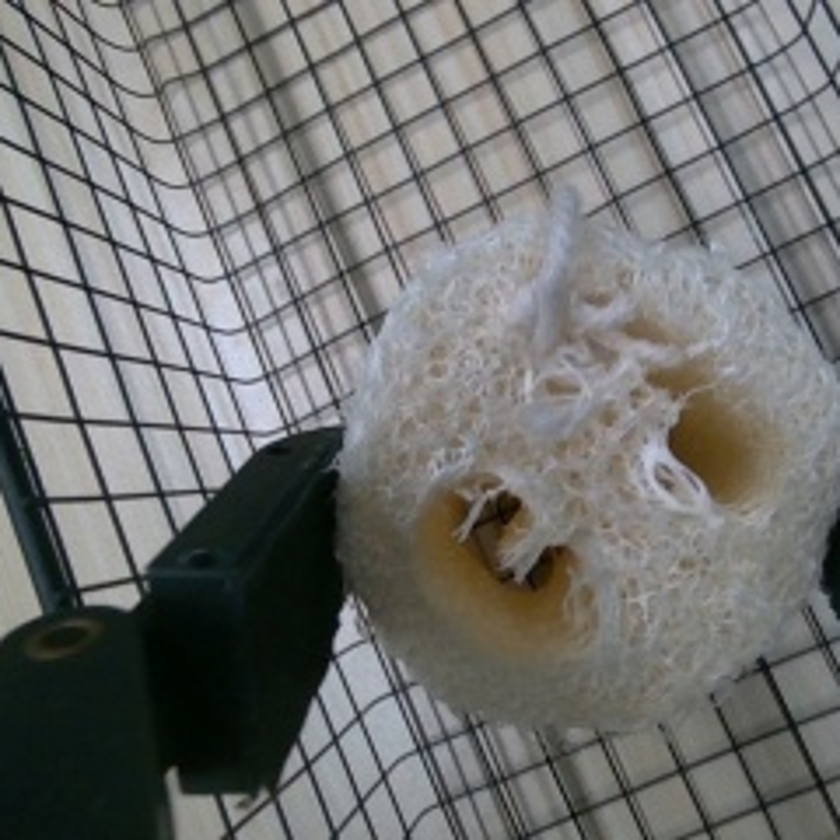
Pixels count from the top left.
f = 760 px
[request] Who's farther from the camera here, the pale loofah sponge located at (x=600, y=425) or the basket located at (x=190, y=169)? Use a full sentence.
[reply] Checking the pale loofah sponge located at (x=600, y=425) against the basket located at (x=190, y=169), the farther from the camera turns out to be the basket.
